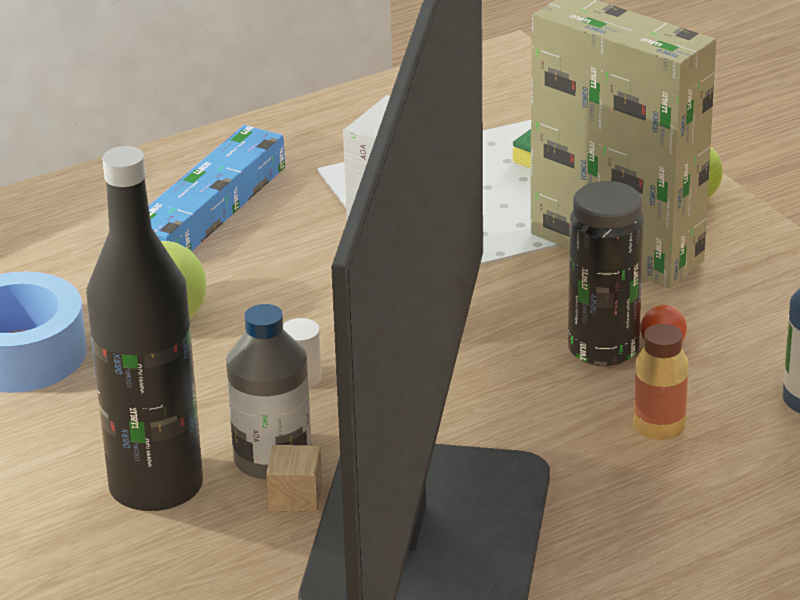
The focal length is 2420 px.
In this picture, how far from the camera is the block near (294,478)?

6.2 feet

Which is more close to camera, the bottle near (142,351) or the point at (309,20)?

the bottle near (142,351)

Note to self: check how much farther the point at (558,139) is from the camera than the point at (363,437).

2.1 feet

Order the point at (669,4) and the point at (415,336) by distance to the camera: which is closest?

the point at (415,336)

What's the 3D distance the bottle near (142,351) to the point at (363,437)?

1.2 feet

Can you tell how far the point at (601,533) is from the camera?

6.1 feet

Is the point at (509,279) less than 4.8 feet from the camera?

no

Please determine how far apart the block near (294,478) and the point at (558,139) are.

1.5 feet

